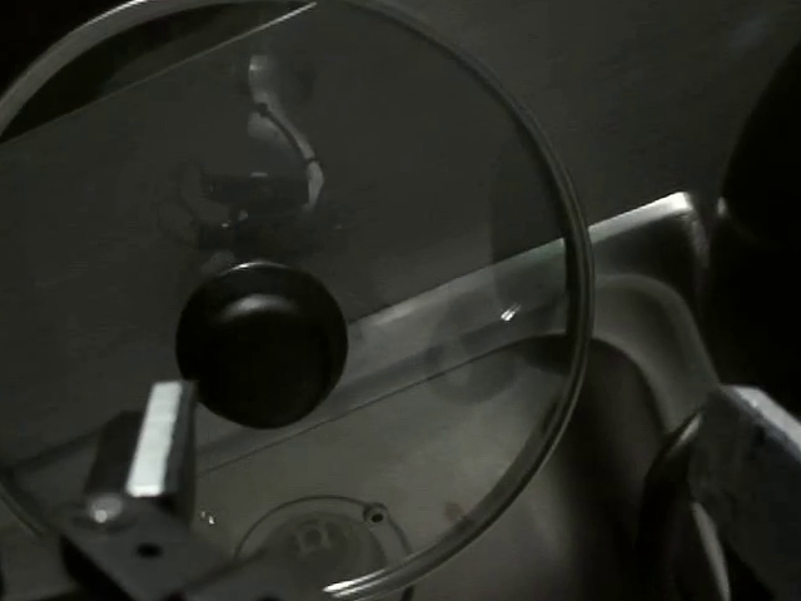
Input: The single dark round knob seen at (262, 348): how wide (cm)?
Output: 5.5
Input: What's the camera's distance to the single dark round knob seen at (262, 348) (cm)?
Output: 29.1
